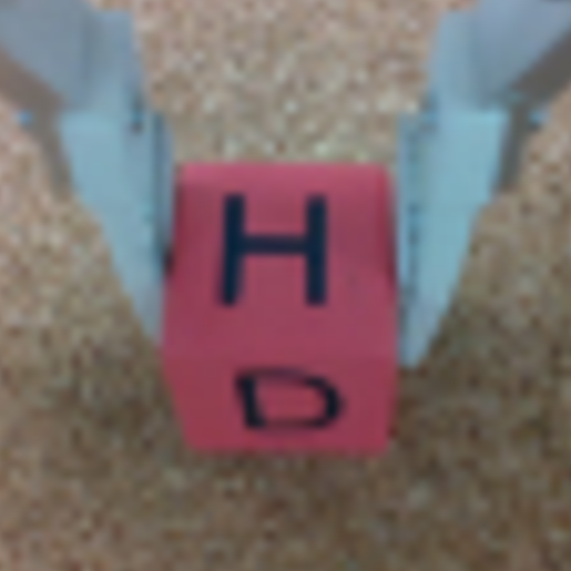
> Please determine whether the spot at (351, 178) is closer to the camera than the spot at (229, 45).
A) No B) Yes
B
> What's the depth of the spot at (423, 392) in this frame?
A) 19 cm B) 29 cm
A
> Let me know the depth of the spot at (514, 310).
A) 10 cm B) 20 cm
B
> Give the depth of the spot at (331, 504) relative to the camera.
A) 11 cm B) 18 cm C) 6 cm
B
